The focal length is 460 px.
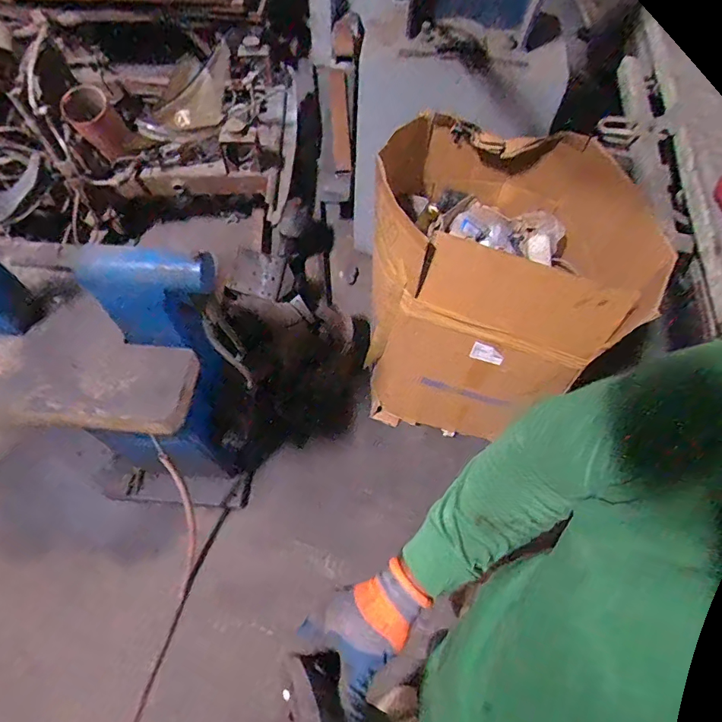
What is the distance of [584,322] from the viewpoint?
106.7 centimetres

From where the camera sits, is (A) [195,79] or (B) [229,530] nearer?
(B) [229,530]

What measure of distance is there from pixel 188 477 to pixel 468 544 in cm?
113.2

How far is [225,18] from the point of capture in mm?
2099

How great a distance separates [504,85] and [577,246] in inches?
19.58

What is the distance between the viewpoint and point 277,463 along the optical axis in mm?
1472

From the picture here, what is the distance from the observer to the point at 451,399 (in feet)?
4.71

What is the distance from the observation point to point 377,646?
434 millimetres

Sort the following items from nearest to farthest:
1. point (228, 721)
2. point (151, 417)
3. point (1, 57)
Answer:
point (151, 417) → point (228, 721) → point (1, 57)

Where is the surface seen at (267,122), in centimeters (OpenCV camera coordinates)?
(-39.4, -100.0, 192.2)

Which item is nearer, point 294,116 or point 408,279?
point 408,279

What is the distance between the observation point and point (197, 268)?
0.74 meters

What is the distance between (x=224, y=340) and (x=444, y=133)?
2.920 feet

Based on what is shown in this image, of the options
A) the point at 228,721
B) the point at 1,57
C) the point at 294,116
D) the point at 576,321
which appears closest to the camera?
the point at 576,321

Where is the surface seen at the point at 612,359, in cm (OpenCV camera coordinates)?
(61.2, -0.5, 111.3)

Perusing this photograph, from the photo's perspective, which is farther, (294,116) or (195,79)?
(294,116)

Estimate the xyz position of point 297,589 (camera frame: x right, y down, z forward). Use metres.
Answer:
(-0.187, 0.672, 1.348)

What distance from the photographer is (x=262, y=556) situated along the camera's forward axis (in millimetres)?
1363

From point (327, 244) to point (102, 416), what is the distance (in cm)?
133.7

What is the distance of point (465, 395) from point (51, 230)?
5.458 feet

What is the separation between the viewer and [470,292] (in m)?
1.11

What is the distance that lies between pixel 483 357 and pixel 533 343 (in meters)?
0.14

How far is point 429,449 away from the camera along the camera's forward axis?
5.055ft
